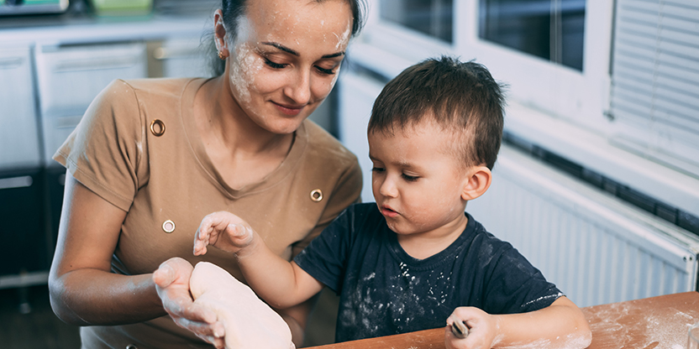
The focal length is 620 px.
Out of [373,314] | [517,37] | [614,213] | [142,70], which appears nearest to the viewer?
[373,314]

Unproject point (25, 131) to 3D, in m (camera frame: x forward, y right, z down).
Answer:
(2.69, -1.41, -0.19)

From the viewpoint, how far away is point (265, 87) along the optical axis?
112 cm

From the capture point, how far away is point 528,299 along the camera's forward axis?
959 millimetres

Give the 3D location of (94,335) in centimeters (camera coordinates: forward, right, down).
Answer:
(128, -53, 34)

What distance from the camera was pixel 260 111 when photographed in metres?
1.15

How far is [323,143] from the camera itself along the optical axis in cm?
135

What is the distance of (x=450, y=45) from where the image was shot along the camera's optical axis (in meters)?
2.52

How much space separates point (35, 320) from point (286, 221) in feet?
5.92

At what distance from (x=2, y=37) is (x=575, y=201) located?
2351mm

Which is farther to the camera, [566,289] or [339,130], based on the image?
[339,130]

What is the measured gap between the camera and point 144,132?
1.19 metres

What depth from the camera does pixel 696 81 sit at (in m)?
1.36

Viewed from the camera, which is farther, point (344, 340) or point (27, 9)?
point (27, 9)

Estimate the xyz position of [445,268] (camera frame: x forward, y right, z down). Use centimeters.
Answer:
(107, 17, 16)

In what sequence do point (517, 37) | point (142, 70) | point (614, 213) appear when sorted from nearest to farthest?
1. point (614, 213)
2. point (517, 37)
3. point (142, 70)

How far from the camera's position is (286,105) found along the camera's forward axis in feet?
3.75

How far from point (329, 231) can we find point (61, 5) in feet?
7.18

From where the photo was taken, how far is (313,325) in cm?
245

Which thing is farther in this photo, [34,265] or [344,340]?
[34,265]

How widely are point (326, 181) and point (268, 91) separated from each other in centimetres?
28

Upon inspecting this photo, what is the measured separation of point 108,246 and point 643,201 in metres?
1.19

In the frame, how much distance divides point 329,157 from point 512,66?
3.38 ft
